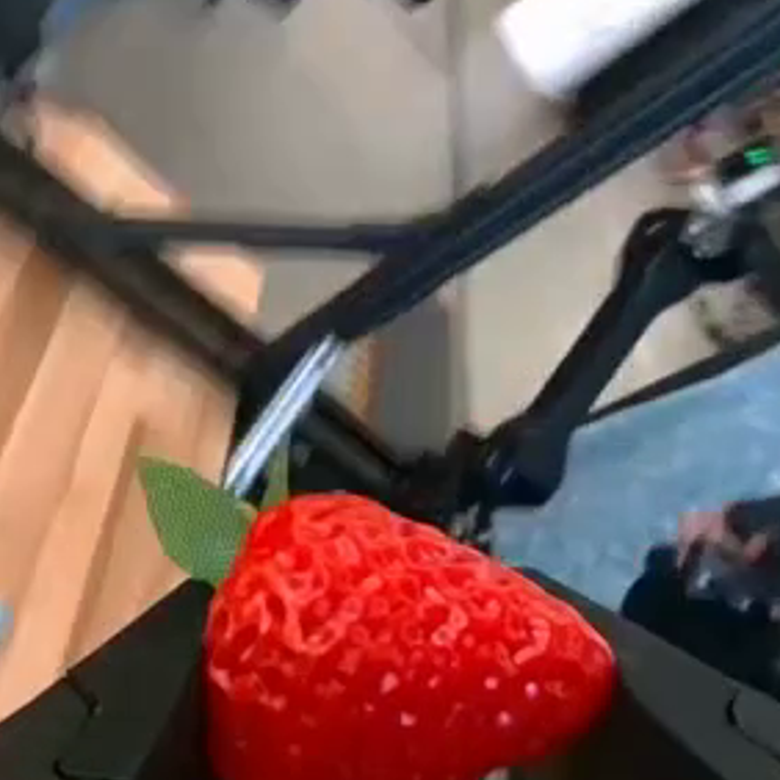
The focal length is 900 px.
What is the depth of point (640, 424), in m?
2.533
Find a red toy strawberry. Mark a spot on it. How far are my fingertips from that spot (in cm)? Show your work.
Where the fingertips would meet: pixel (367, 620), depth ≈ 11.0 cm
Red toy strawberry: pixel (405, 673), depth ≈ 7.7 cm
Forward = object depth − fingertip depth = 7.7 − 11.0 = -3.3 cm
Right of the fingertips ≈ 0.0 cm
Down from the fingertips ≈ -0.1 cm
Distance = √(forward² + right² + down²) = √((-3.3)² + 0.0² + (-0.1)²) = 3.3 cm
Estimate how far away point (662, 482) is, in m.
2.400
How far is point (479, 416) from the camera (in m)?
3.187
